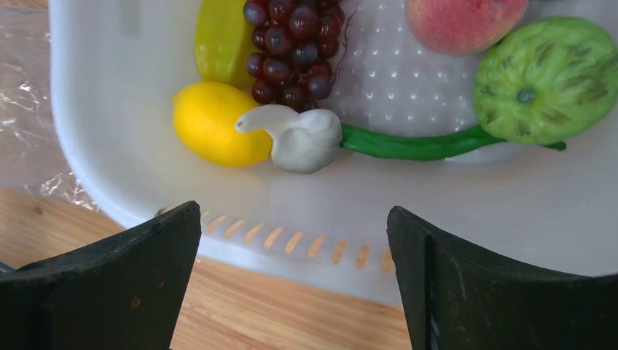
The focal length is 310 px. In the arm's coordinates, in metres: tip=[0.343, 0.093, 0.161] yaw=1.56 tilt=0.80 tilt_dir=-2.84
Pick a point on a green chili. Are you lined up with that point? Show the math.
Green chili: pixel (378, 145)
Going straight down, the gripper lands at: (336, 181)
Offset right in the picture ≈ 0.028 m
Offset up in the picture ≈ 0.026 m
Picture right, in the arm's axes = (cos(yaw), sin(yaw)) = (cos(1.56), sin(1.56)) = (0.011, 1.000)
Picture up, in the arm's axes = (-sin(yaw), cos(yaw)) = (-1.000, 0.011)
Move = offset right × picture right + offset up × picture up = 0.028 × (0.011, 1.000) + 0.026 × (-1.000, 0.011) = (-0.026, 0.028) m
Target = tip + move = (0.343, 0.093) + (-0.026, 0.028) = (0.317, 0.121) m
Distance to move = √((-0.026)² + 0.028²) = 0.038 m
Lined up (within 0.02 m)? 0.038 ≥ 0.02, so no
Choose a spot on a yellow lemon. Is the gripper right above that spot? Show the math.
Yellow lemon: pixel (211, 103)
Going straight down, the gripper lands at: (336, 181)
Offset right in the picture ≈ -0.085 m
Offset up in the picture ≈ 0.059 m
Picture right, in the arm's axes = (cos(yaw), sin(yaw)) = (cos(1.56), sin(1.56)) = (0.011, 1.000)
Picture up, in the arm's axes = (-sin(yaw), cos(yaw)) = (-1.000, 0.011)
Move = offset right × picture right + offset up × picture up = -0.085 × (0.011, 1.000) + 0.059 × (-1.000, 0.011) = (-0.060, -0.084) m
Target = tip + move = (0.343, 0.093) + (-0.060, -0.084) = (0.283, 0.009) m
Distance to move = √((-0.060)² + (-0.084)²) = 0.103 m
Lined up (within 0.02 m)? 0.103 ≥ 0.02, so no
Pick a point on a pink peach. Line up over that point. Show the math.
Pink peach: pixel (458, 27)
Going straight down, the gripper lands at: (336, 181)
Offset right in the picture ≈ 0.078 m
Offset up in the picture ≈ 0.100 m
Picture right, in the arm's axes = (cos(yaw), sin(yaw)) = (cos(1.56), sin(1.56)) = (0.011, 1.000)
Picture up, in the arm's axes = (-sin(yaw), cos(yaw)) = (-1.000, 0.011)
Move = offset right × picture right + offset up × picture up = 0.078 × (0.011, 1.000) + 0.100 × (-1.000, 0.011) = (-0.099, 0.079) m
Target = tip + move = (0.343, 0.093) + (-0.099, 0.079) = (0.244, 0.172) m
Distance to move = √((-0.099)² + 0.079²) = 0.127 m
Already lined up (within 0.02 m)? 0.127 ≥ 0.02, so no
